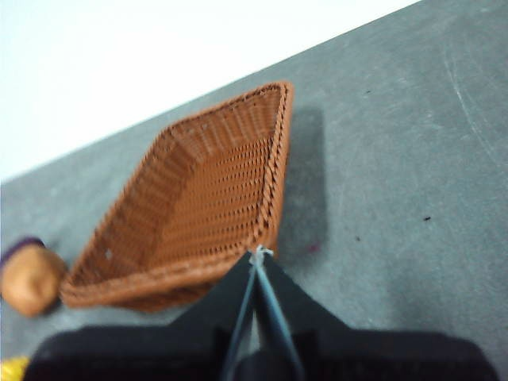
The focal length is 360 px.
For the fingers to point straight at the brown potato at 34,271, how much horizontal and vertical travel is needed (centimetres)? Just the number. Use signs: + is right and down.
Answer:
(-23.4, 14.3)
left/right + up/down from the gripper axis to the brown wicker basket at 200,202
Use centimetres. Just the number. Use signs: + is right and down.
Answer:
(-6.6, 8.5)
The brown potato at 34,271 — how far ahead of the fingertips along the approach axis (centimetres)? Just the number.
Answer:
20.3
